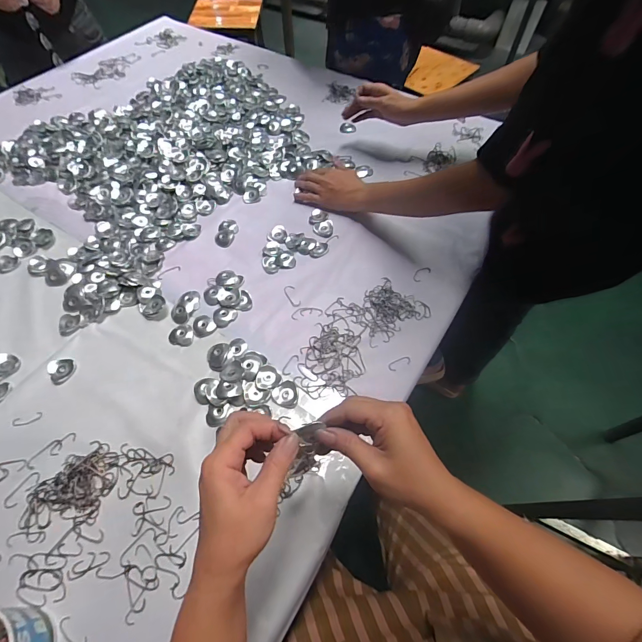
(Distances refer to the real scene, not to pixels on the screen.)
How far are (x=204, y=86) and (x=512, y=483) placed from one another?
1.785 m

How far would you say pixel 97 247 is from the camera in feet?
2.078

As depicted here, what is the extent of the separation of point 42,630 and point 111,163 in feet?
2.456

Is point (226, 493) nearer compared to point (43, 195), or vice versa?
point (226, 493)

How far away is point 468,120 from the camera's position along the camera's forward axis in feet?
2.686

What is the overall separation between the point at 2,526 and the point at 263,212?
0.578 meters

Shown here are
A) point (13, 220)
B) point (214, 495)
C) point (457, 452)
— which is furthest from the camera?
point (457, 452)

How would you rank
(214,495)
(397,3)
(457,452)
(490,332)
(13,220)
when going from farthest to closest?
(457,452) → (490,332) → (397,3) → (13,220) → (214,495)

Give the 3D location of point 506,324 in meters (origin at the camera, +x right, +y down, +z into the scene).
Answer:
(0.526, 0.009, 1.027)

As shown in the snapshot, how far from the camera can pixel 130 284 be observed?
1.913 ft

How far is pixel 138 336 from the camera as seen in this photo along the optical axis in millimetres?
549

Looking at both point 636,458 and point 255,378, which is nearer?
point 255,378

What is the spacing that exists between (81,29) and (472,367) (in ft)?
5.047

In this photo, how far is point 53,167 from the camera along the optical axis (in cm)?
74.5

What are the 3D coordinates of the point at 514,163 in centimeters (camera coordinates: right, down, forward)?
(21.3, -17.4, 39.8)

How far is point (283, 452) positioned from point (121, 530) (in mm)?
272

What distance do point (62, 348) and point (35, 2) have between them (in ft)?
3.084

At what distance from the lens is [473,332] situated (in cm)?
113.8

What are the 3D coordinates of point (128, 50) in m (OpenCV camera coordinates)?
(-0.541, -0.761, 1.018)

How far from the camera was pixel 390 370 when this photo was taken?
0.519 meters

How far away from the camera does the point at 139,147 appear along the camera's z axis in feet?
2.406

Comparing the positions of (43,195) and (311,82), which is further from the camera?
(311,82)

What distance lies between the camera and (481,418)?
1483 millimetres
